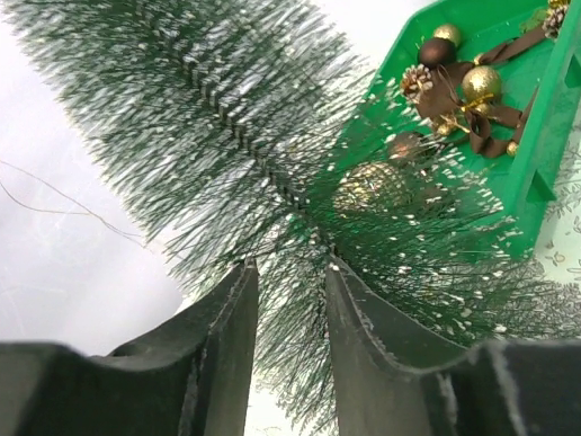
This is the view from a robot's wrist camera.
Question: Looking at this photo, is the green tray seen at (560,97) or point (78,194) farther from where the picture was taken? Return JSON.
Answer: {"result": "point (78,194)"}

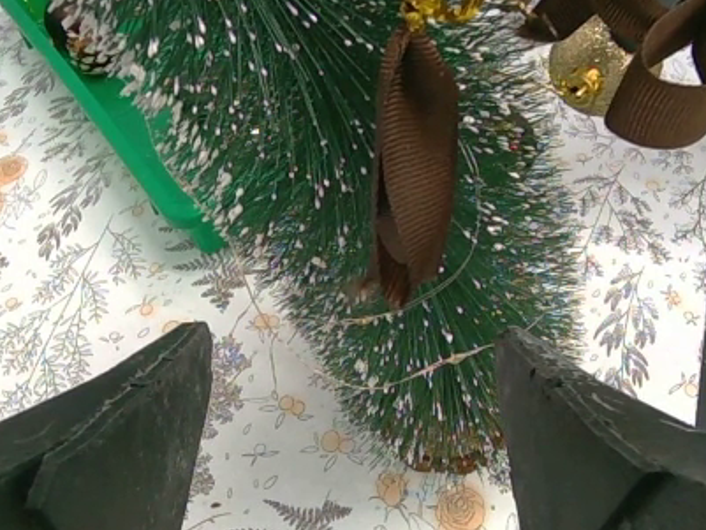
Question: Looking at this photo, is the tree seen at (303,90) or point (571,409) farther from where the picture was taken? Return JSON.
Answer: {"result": "tree seen at (303,90)"}

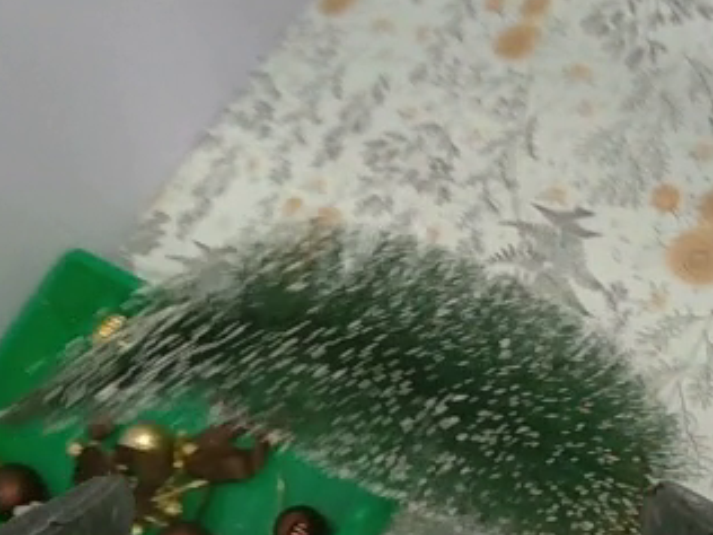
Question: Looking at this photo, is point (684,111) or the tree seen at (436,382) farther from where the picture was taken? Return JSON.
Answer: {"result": "point (684,111)"}

